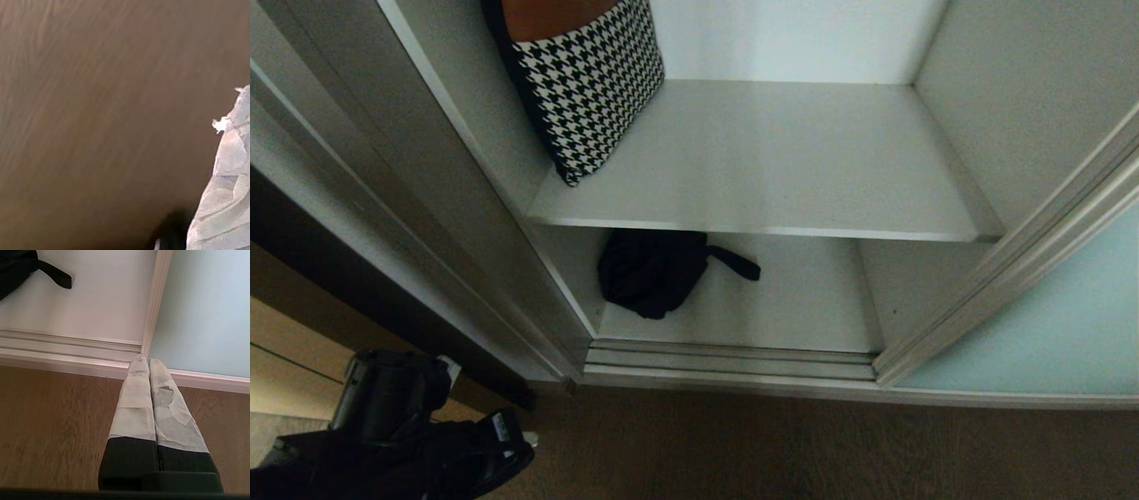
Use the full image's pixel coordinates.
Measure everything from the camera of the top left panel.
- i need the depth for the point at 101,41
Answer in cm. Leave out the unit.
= 56.9
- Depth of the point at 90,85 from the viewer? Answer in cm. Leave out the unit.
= 58.8
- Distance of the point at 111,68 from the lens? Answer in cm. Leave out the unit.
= 58.5
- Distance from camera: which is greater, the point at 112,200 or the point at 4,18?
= point at 112,200
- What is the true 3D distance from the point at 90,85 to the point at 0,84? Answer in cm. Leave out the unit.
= 9.6
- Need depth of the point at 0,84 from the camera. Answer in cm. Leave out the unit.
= 56.6
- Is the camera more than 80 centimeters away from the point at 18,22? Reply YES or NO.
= NO
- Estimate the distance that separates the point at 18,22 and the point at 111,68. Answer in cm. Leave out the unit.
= 11.2
